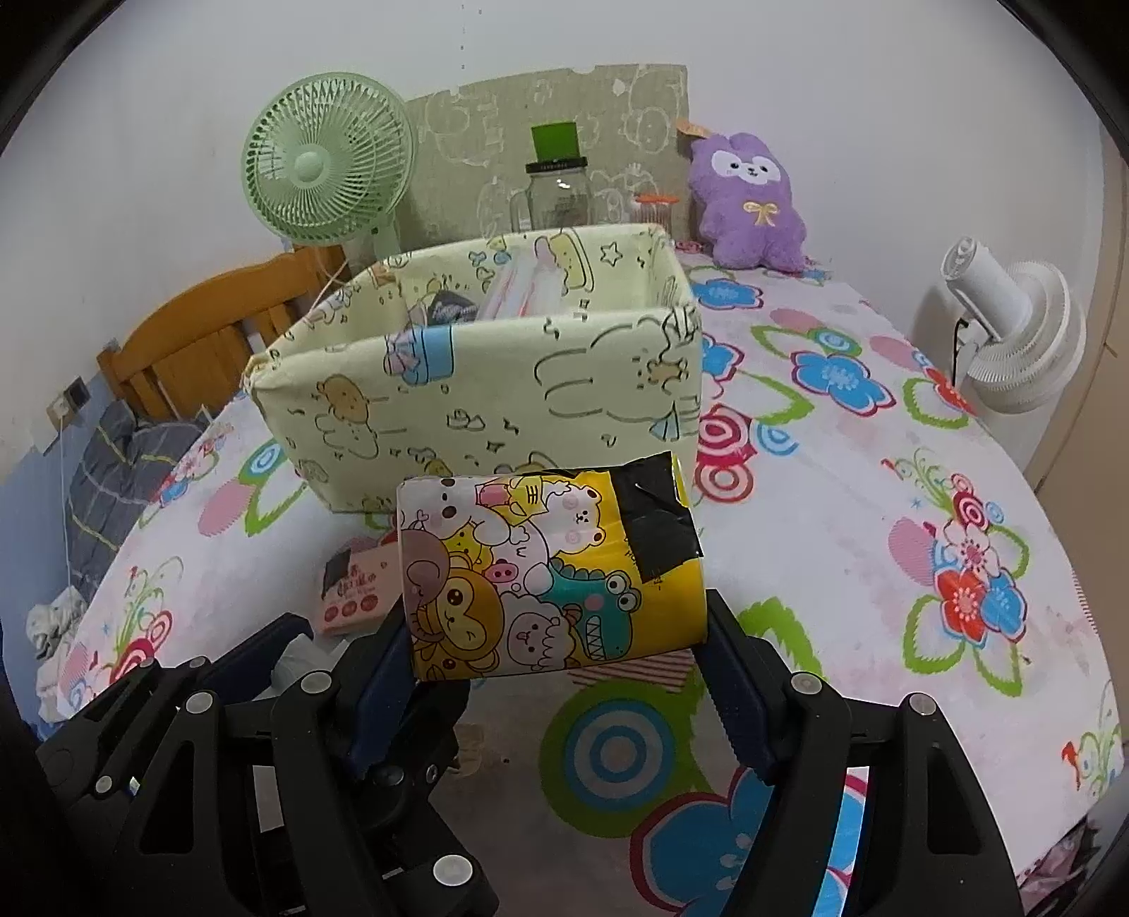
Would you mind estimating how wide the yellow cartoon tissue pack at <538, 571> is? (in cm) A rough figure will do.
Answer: 5
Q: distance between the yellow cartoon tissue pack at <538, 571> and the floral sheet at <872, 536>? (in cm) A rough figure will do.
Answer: 16
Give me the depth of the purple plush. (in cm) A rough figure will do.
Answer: 40
